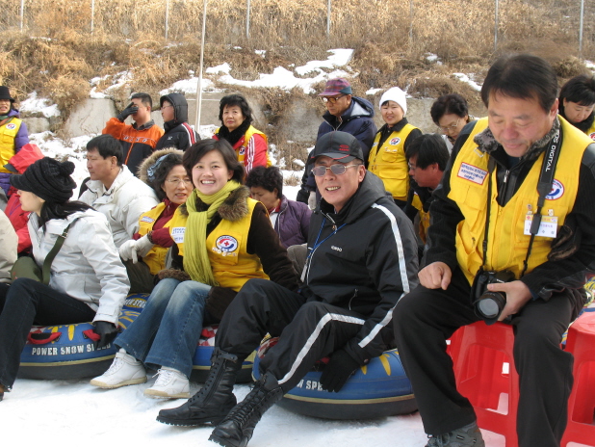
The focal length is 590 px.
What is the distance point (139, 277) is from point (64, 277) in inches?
25.4

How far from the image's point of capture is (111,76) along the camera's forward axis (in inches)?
473

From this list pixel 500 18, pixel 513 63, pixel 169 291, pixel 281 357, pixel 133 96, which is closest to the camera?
pixel 513 63

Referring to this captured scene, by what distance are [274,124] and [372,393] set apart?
901 cm

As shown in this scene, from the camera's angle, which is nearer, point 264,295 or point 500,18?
point 264,295

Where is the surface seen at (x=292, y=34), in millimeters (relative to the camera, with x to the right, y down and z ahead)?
(-124, -4426, 13838)

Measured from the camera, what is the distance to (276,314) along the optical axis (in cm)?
290

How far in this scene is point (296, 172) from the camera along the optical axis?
1033cm

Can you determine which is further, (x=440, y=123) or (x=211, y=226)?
(x=440, y=123)

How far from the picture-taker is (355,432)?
2681mm

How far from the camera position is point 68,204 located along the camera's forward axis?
3647mm

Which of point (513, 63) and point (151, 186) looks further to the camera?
point (151, 186)

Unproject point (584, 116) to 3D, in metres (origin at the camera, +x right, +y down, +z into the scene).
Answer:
(1.93, -0.72, 3.97)

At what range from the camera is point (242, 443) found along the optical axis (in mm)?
2422

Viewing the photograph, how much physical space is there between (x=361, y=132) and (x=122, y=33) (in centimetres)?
1069

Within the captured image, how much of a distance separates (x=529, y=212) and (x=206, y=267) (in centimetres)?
185

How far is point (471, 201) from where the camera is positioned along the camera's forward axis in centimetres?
230

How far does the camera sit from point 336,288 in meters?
2.90

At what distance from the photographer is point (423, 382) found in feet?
7.53

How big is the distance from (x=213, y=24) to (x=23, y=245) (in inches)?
423

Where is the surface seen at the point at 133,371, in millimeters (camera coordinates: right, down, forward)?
(-925, 833, 3322)

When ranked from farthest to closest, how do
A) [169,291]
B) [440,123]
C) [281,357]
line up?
[440,123], [169,291], [281,357]

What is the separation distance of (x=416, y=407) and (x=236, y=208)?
4.64 feet
